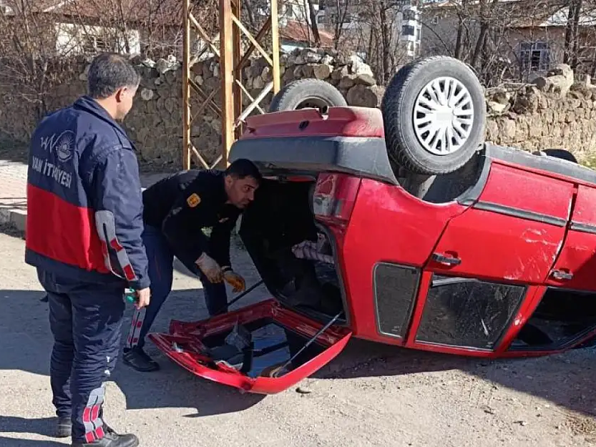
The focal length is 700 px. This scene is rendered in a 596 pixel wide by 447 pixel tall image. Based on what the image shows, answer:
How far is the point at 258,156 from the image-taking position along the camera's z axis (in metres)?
3.90

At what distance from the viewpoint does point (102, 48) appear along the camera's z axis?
50.2ft

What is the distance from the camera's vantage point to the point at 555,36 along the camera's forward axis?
16012 millimetres

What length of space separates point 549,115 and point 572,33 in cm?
442

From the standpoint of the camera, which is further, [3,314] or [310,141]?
[3,314]

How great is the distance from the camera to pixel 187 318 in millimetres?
5137

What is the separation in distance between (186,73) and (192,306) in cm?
417

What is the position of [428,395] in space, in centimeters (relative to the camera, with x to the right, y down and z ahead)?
(71, 93, 376)

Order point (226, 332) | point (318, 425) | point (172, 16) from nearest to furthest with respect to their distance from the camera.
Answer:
point (318, 425)
point (226, 332)
point (172, 16)

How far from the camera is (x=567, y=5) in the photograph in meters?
14.2

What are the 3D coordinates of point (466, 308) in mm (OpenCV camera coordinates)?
(934, 471, 3849)

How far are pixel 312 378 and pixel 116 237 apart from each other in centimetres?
162

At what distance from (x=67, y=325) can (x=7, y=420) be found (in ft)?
2.36

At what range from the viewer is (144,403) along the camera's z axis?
12.1 ft

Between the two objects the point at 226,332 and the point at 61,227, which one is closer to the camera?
the point at 61,227

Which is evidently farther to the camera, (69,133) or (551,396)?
(551,396)

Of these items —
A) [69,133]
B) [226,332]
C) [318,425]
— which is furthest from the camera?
[226,332]

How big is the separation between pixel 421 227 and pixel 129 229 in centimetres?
145

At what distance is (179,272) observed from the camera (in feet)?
20.5

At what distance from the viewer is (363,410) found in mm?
3592

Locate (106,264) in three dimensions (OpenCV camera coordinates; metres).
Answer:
(-0.80, 0.17, 2.91)

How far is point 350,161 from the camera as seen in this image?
10.8 feet

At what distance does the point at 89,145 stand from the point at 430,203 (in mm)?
1674
